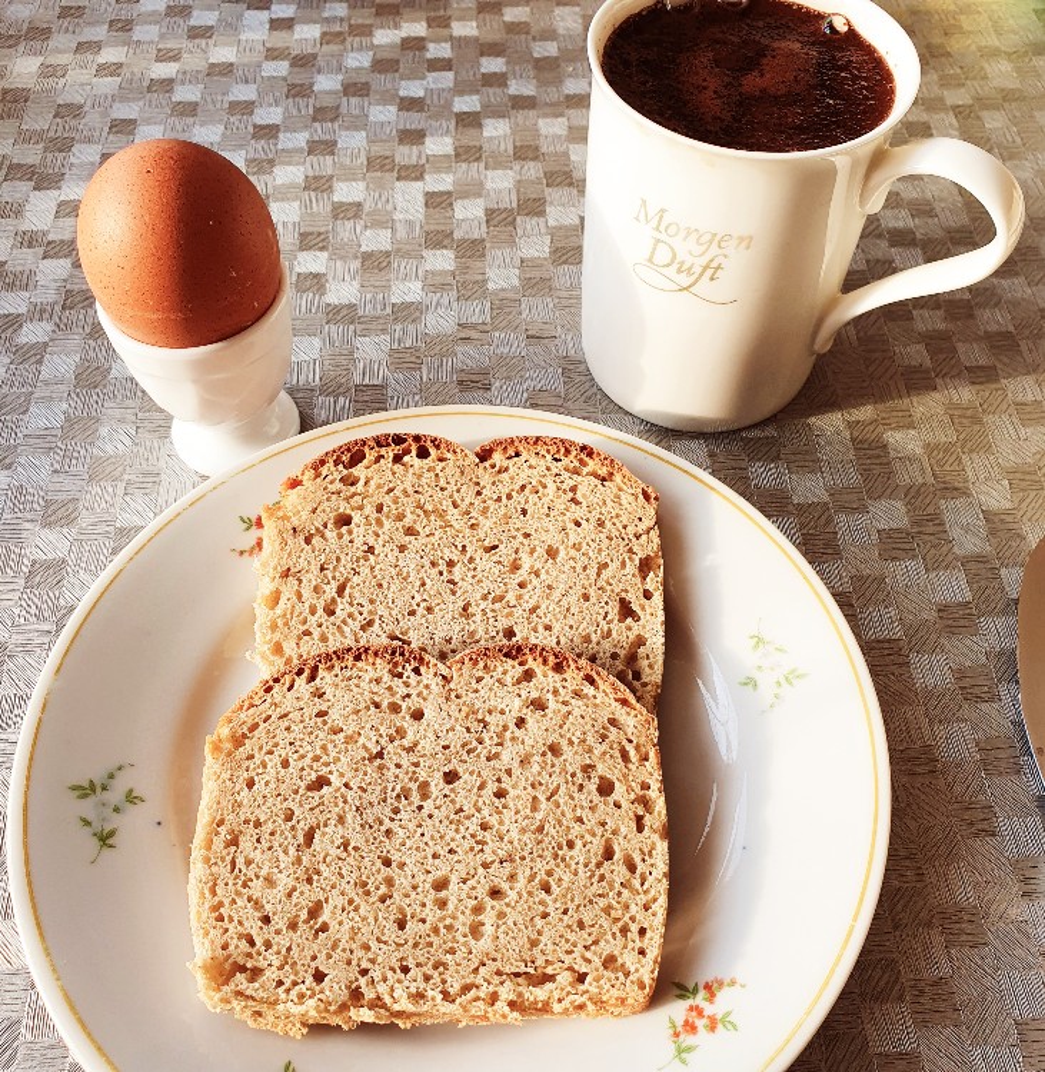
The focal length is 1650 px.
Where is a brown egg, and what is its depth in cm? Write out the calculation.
Location: (177, 245)
Edges: (110, 157), (243, 328)
Size in pixels = sqrt((243 - 110)^2 + (328 - 157)^2) = 217 px
Real size ≈ 4.6 cm
Depth = focal length * real size / size in pixels = 1650 * 4.6 / 217 = 35.0 cm
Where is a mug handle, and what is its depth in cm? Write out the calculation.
Location: (945, 269)
Edges: (819, 352), (994, 160)
Size in pixels = sqrt((994 - 819)^2 + (352 - 160)^2) = 260 px
Real size ≈ 5.6 cm
Depth = focal length * real size / size in pixels = 1650 * 5.6 / 260 = 35.5 cm
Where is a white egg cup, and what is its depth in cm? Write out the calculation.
Location: (220, 388)
Edges: (142, 386), (282, 388)
Size in pixels = sqrt((282 - 142)^2 + (388 - 386)^2) = 140 px
Real size ≈ 3.3 cm
Depth = focal length * real size / size in pixels = 1650 * 3.3 / 140 = 38.9 cm
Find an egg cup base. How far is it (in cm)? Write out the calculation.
Location: (235, 436)
Edges: (177, 455), (299, 416)
Size in pixels = sqrt((299 - 177)^2 + (455 - 416)^2) = 128 px
Real size ≈ 3.2 cm
Depth = focal length * real size / size in pixels = 1650 * 3.2 / 128 = 41.2 cm
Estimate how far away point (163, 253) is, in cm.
35.0
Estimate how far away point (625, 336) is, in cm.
39.7
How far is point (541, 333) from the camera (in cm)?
44.4
